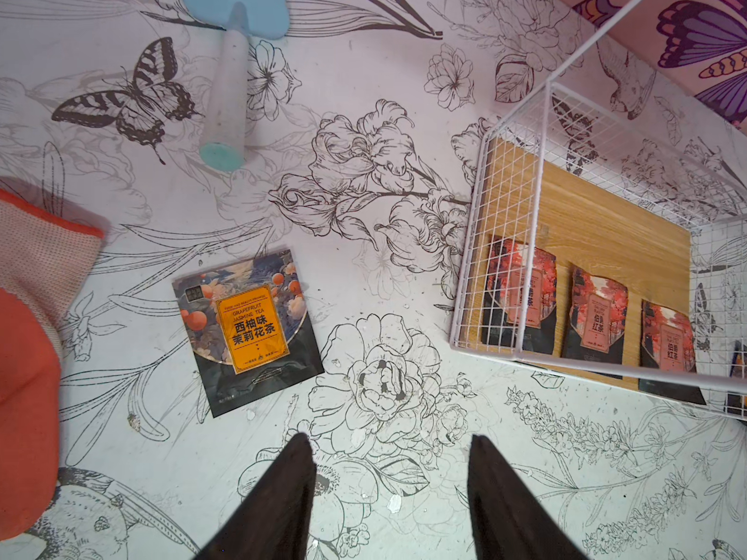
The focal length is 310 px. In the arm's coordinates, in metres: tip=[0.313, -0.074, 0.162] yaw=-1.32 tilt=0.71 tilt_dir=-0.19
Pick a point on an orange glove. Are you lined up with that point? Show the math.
Orange glove: at (26, 253)
Spot straight below the gripper: (324, 379)
Error right in the image ≈ -0.175 m
Error up in the image ≈ 0.077 m
Image right, in the arm's axes = (cos(yaw), sin(yaw)) = (cos(-1.32), sin(-1.32)) = (0.248, -0.969)
Image up, in the arm's axes = (-sin(yaw), cos(yaw)) = (0.969, 0.248)
Move = error right * image right + error up * image up = -0.175 * (0.248, -0.969) + 0.077 * (0.969, 0.248) = (0.031, 0.189) m
New position = tip + move = (0.313, -0.074) + (0.031, 0.189) = (0.344, 0.115) m
Length of the move = sqrt(0.031^2 + 0.189^2) = 0.192 m
Lined up (within 0.02 m)? 0.192 >= 0.02, so no
